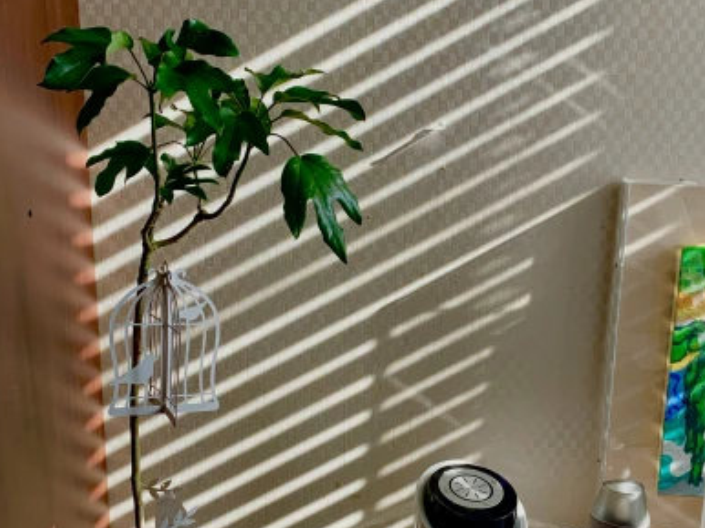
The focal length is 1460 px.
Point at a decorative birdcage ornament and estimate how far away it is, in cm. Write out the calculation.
Location: (163, 349)
Endpoints: (157, 413), (167, 267)
Apparent span = sqrt((167 - 157)^2 + (413 - 267)^2) = 146 px
Real span: about 15.2 cm
Distance = focal length * real span / apparent span = 1460 * 15.2 / 146 = 152.0 cm
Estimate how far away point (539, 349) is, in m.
1.75
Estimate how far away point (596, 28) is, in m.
1.65
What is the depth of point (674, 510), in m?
1.78
